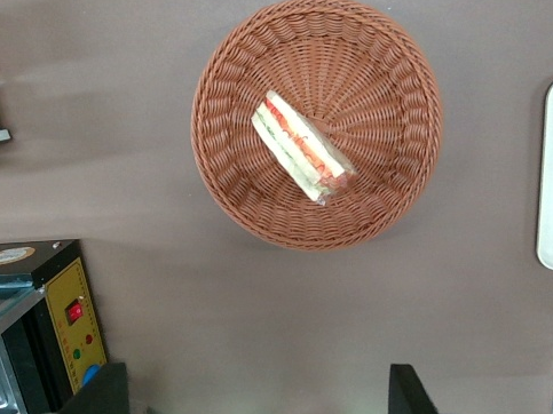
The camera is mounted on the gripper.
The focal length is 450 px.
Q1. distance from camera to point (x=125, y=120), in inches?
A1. 23.2 in

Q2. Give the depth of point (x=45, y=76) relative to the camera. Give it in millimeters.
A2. 580 mm

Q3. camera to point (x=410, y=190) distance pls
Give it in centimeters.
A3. 53.3 cm

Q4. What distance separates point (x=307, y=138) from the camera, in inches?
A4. 19.2 in

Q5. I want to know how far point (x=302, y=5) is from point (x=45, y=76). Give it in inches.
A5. 13.3 in

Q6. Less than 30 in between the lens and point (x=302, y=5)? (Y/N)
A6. Y

